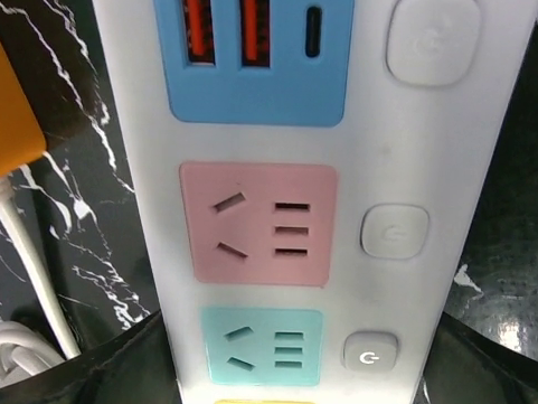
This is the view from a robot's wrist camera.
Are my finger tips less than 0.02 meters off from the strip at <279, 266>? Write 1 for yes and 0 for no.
0

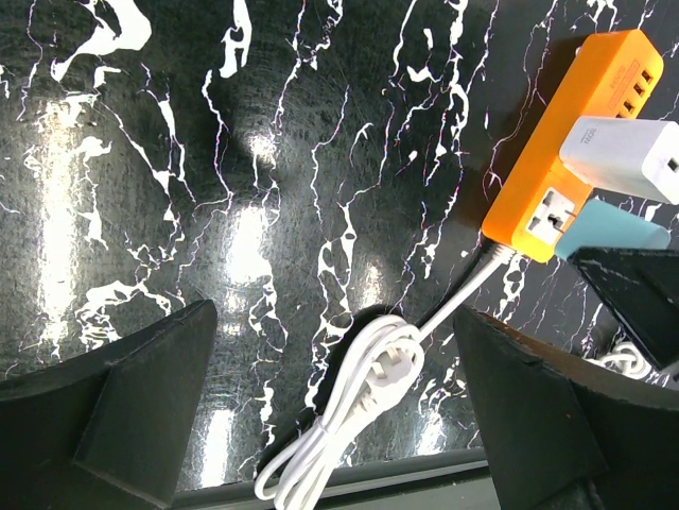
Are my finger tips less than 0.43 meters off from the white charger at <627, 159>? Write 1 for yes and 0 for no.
1

